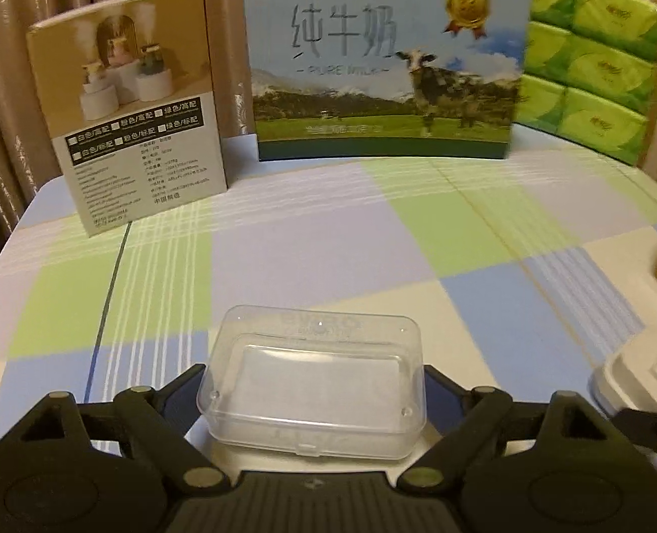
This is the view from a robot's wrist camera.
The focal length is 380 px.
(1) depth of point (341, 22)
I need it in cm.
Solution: 27.0 centimetres
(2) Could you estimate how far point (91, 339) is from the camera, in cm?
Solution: 19.0 centimetres
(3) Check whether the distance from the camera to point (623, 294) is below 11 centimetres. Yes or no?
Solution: no
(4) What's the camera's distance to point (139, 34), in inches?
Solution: 7.7 inches
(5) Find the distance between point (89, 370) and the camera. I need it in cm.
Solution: 17.3 centimetres
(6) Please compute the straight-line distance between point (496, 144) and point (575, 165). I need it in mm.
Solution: 124 millimetres
